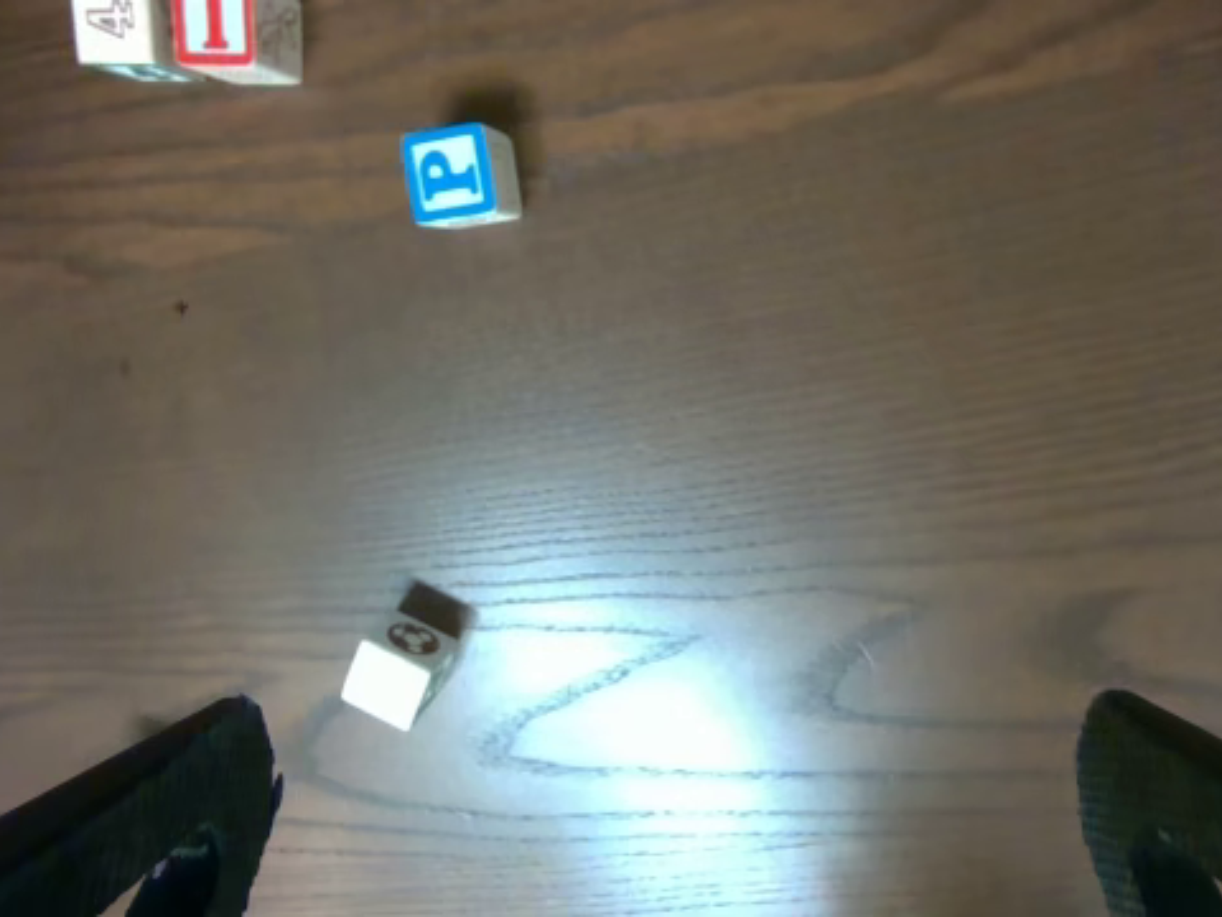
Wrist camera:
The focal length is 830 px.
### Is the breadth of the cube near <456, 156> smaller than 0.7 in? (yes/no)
No

